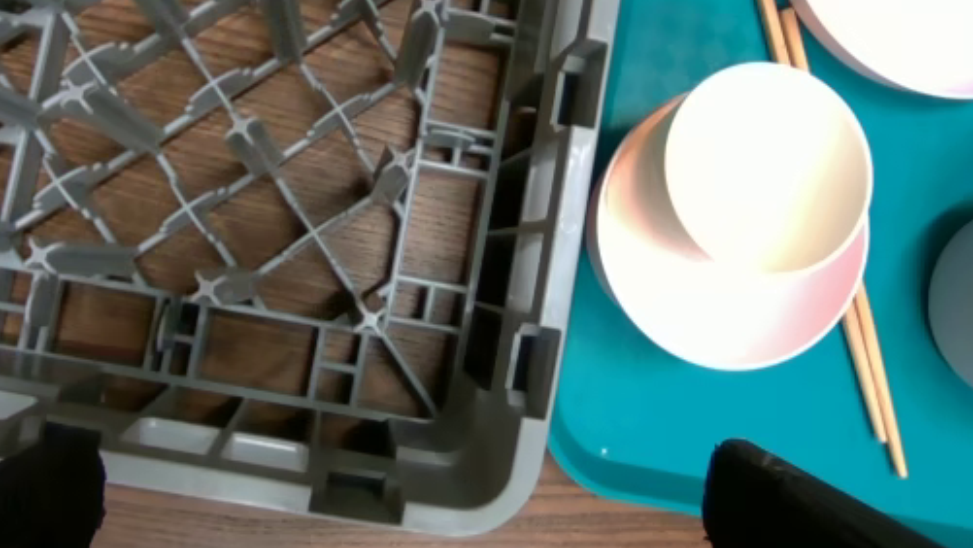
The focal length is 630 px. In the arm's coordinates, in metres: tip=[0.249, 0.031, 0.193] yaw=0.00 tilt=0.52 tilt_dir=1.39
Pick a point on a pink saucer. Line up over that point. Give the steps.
Pink saucer: at (735, 319)
Going straight down, the gripper lands at: (358, 336)
Error right in the image ≈ 0.163 m
Error up in the image ≈ 0.010 m
Image right, in the arm's axes = (cos(yaw), sin(yaw)) = (cos(0.00), sin(0.00)) = (1.000, 0.000)
Image up, in the arm's axes = (-sin(yaw), cos(yaw)) = (0.000, 1.000)
Move = error right × image right + error up × image up = 0.163 × (1.000, 0.000) + 0.010 × (0.000, 1.000) = (0.163, 0.010) m
Target = tip + move = (0.249, 0.031) + (0.163, 0.010) = (0.412, 0.041) m
Distance to move = √(0.163² + 0.010²) = 0.163 m
Lined up before moving (within 0.02 m)? 0.163 ≥ 0.02, so no
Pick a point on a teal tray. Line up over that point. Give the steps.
Teal tray: at (647, 411)
Going straight down, the gripper lands at: (358, 336)
Error right in the image ≈ 0.142 m
Error up in the image ≈ -0.037 m
Image right, in the arm's axes = (cos(yaw), sin(yaw)) = (cos(0.00), sin(0.00)) = (1.000, 0.000)
Image up, in the arm's axes = (-sin(yaw), cos(yaw)) = (0.000, 1.000)
Move = error right × image right + error up × image up = 0.142 × (1.000, 0.000) + (-0.037) × (0.000, 1.000) = (0.142, -0.037) m
Target = tip + move = (0.249, 0.031) + (0.142, -0.037) = (0.391, -0.006) m
Distance to move = √(0.142² + (-0.037)²) = 0.147 m
Lined up before moving (within 0.02 m)? 0.147 ≥ 0.02, so no
